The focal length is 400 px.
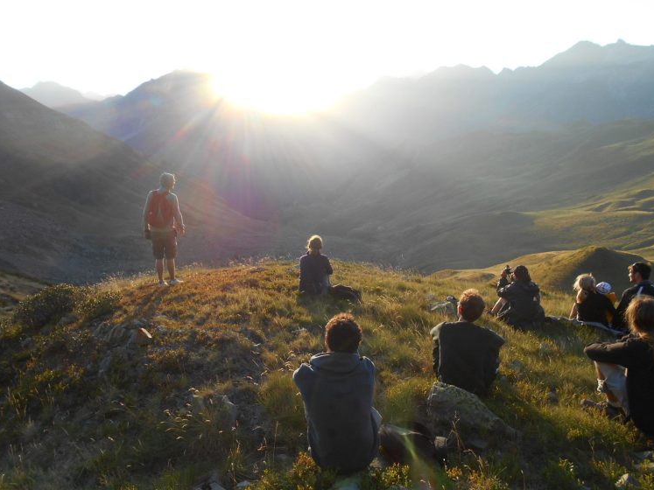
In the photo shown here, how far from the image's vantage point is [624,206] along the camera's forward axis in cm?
7394

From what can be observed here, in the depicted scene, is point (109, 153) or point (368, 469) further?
point (109, 153)

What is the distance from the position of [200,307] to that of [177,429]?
4197 mm

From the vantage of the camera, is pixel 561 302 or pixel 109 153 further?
pixel 109 153

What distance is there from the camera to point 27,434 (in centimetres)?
570

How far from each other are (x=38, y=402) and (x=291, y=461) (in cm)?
429

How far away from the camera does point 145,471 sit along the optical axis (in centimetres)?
489

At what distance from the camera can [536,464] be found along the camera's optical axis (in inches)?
186

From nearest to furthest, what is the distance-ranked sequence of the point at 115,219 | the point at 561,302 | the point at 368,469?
the point at 368,469
the point at 561,302
the point at 115,219

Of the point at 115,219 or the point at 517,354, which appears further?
the point at 115,219

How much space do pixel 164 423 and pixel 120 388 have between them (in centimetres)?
141

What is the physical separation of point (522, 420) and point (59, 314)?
9439 mm

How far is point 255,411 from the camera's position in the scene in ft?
18.9

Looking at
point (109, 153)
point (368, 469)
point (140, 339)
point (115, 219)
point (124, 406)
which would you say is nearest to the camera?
point (368, 469)

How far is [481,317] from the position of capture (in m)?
9.68

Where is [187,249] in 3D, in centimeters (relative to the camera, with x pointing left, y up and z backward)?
(1771, -63, -5128)

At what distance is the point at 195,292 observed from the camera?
413 inches

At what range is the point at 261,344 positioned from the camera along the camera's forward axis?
773cm

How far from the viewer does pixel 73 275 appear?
3620cm

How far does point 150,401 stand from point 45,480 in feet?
4.81

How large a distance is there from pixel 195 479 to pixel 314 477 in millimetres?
1437

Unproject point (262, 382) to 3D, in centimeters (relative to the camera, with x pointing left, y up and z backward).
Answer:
(102, -217, -635)

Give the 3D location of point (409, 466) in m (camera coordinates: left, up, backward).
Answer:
(-0.92, -2.48, -4.51)
